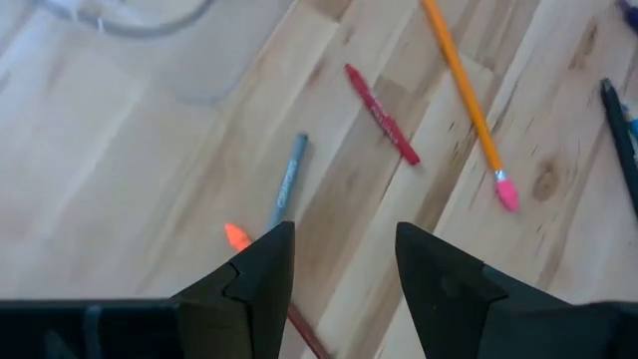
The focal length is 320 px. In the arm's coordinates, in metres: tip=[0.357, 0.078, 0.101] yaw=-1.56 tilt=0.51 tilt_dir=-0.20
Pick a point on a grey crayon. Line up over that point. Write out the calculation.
Grey crayon: at (287, 184)
Where the gripper would land: (318, 234)
Gap right in the picture ~ -0.022 m
Gap up in the picture ~ 0.033 m
Picture right, in the arm's axes = (cos(yaw), sin(yaw)) = (cos(-1.56), sin(-1.56)) = (0.011, -1.000)
Picture up, in the arm's axes = (-sin(yaw), cos(yaw)) = (1.000, 0.011)
Move = gap right * picture right + gap up * picture up = -0.022 * (0.011, -1.000) + 0.033 * (1.000, 0.011) = (0.033, 0.022) m
Target = tip + move = (0.357, 0.078) + (0.033, 0.022) = (0.390, 0.100) m
Length of the move = sqrt(0.033**2 + 0.022**2) = 0.040 m
Lined up before moving (within 0.02 m)? 0.040 >= 0.02, so no
